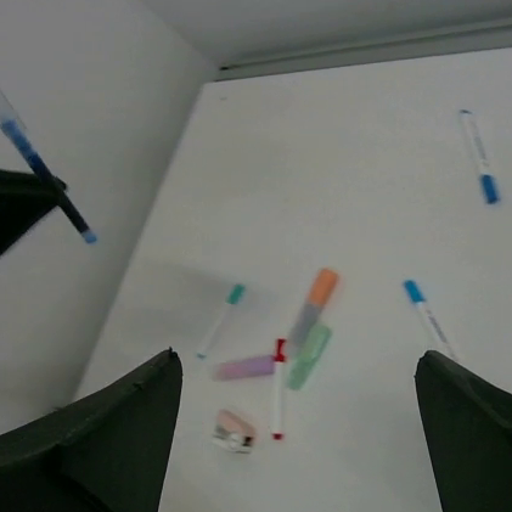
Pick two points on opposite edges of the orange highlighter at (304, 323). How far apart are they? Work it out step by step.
Real size ~ 11.5 cm
Opposite edges: (289, 353), (331, 270)
Size in the image = sqrt((331 - 289)**2 + (353 - 270)**2) = 93 px
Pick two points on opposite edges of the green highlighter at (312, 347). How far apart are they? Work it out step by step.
Real size ~ 8.8 cm
Opposite edges: (290, 388), (325, 325)
Size in the image = sqrt((325 - 290)**2 + (388 - 325)**2) = 72 px
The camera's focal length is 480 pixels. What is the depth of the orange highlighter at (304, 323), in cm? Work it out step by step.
Depth = focal length * real size / size in the image = 480 * 11.5 / 93 = 59.4 cm
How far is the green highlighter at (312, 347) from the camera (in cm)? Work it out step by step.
Depth = focal length * real size / size in the image = 480 * 8.8 / 72 = 58.7 cm
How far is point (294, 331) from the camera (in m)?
0.598
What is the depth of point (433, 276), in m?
0.507
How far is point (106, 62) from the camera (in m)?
0.880
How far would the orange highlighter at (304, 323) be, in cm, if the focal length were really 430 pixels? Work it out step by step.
Depth = focal length * real size / size in the image = 430 * 11.5 / 93 = 53.2 cm
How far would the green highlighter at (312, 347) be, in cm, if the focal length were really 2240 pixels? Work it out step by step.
Depth = focal length * real size / size in the image = 2240 * 8.8 / 72 = 273.8 cm
